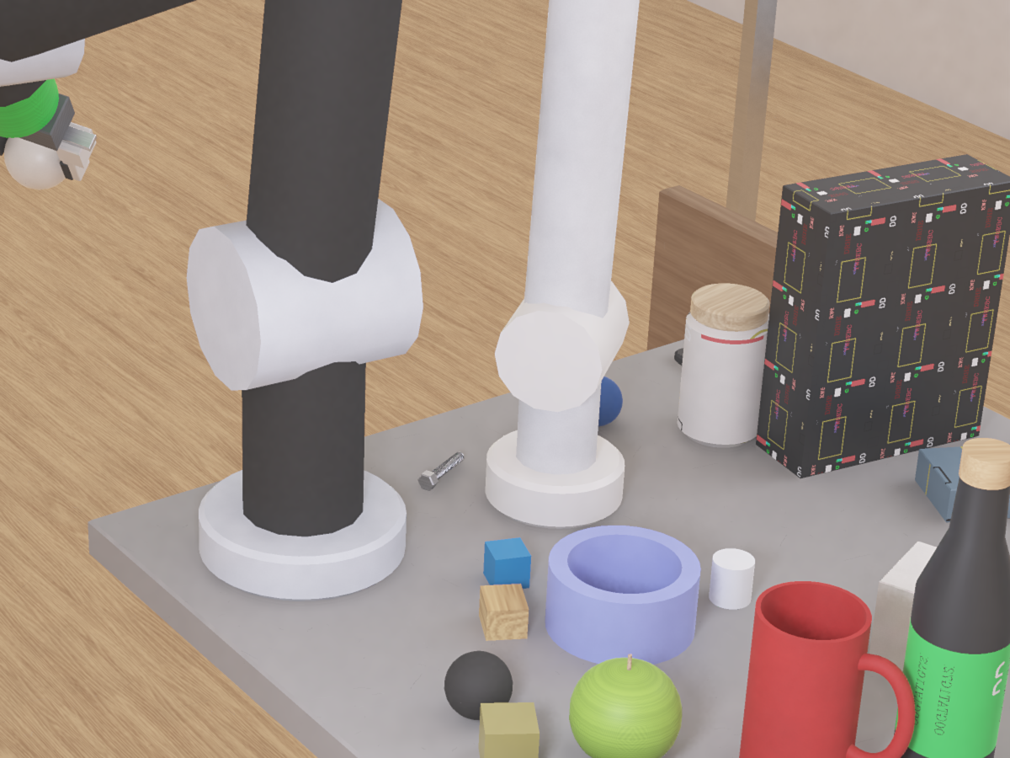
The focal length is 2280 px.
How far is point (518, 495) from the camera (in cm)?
163.5
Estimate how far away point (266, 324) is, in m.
1.442
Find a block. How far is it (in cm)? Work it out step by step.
Location: (508, 730)
Edge pixels: (479, 730), (538, 730)
Span in pixels = 538 - 479 = 59 px
True span ≈ 3.5 cm
Distance from the camera = focal length * true span / span in pixels = 2280 * 3.5 / 59 = 135.3 cm
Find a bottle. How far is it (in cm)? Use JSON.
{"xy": [964, 616], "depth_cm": 129.5}
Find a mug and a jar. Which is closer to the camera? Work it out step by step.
Mug: at (814, 675), depth ≈ 132.1 cm
Jar: at (723, 365), depth ≈ 172.8 cm
Depths: 132.1 < 172.8
Closer to the camera: mug
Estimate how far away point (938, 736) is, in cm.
133.2
